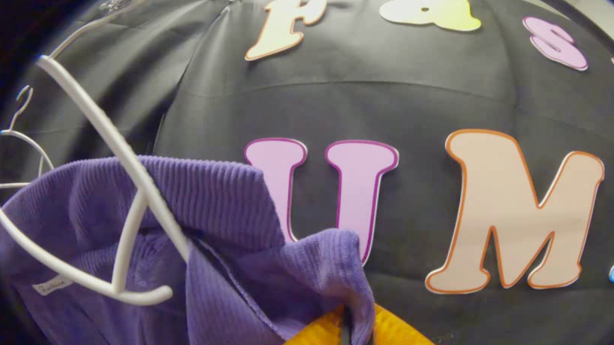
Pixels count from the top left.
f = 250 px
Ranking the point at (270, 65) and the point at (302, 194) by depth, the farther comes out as the point at (270, 65).
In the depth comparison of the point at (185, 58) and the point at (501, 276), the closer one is the point at (501, 276).
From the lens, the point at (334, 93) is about 42.5 cm away.
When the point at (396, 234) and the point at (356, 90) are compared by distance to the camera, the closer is the point at (396, 234).
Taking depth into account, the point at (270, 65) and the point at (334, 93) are 20.9 cm apart.
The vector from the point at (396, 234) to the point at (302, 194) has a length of 17.3 cm.
